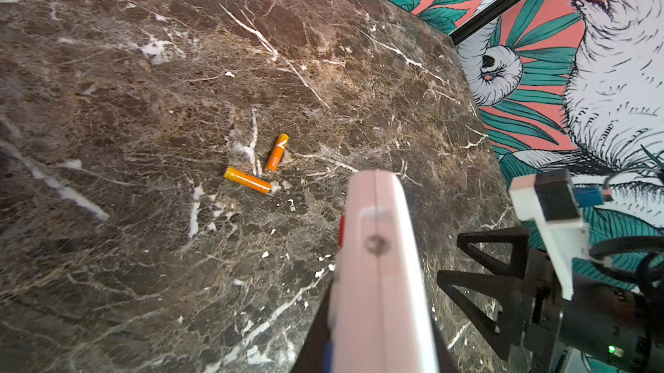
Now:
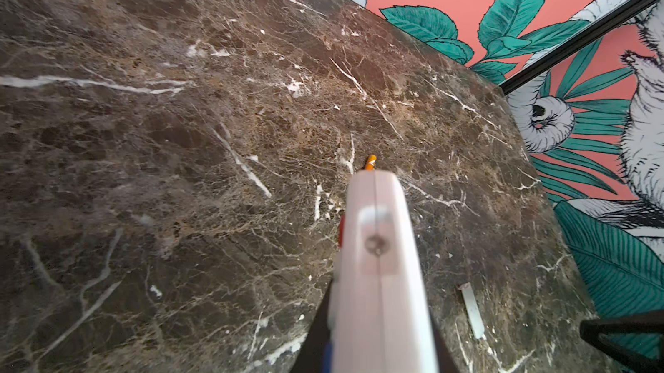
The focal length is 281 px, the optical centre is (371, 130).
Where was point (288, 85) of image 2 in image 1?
[144, 46]
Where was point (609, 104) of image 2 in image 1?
[557, 52]
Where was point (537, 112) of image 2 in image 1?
[487, 63]
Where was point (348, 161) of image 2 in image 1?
[248, 147]
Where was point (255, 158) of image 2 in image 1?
[75, 164]
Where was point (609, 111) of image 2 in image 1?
[556, 60]
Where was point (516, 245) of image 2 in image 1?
[460, 209]
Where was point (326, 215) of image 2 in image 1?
[209, 227]
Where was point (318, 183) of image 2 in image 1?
[197, 183]
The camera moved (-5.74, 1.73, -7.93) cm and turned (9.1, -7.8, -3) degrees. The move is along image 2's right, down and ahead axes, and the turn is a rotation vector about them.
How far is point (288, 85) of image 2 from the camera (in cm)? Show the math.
Match in image 1: (144, 46)
Lens distortion: small
Without the rotation = (144, 46) rotated by (-9.1, 7.8, 3) degrees = (210, 89)
Shift in x = 210 − 288 = -78 px
Pixels from centre = 210 − 371 = -161 px
Depth = (focal length × move right − pixels from centre × move ahead) ÷ shift = (281 × (-5.74) − (-161) × (-7.93)) ÷ (-78) = (-1612.94 − 1276.73) ÷ (-78) = -2889.67 ÷ (-78) = 37.0 cm
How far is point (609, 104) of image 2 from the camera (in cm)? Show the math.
Match in image 1: (557, 52)
Lens distortion: small
Without the rotation = (557, 52) rotated by (-9.1, 7.8, 3) degrees = (614, 104)
Shift in x = 614 − 609 = 5 px, too small to triangulate
Estimated depth ≈ 73.7 cm
